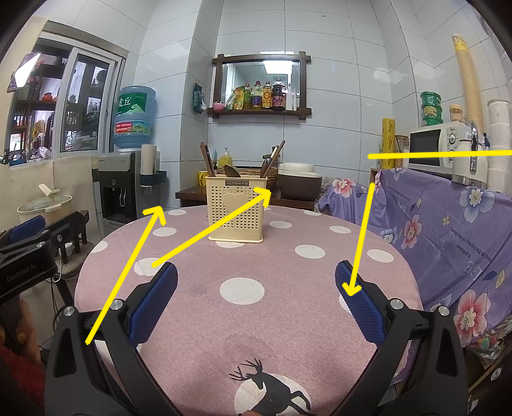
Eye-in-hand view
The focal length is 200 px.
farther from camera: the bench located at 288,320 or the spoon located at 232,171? the spoon
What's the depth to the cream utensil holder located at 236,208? approx. 17.7 in
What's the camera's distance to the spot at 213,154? approx. 56.4 in
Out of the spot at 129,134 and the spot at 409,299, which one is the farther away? the spot at 129,134
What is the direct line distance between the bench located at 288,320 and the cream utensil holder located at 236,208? approx. 11.0 in
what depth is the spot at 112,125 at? approx. 38.9 in
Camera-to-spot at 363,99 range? approx. 46.6 in
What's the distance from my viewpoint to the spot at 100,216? approx. 38.5 in
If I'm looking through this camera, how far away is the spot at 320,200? approx. 39.0 in
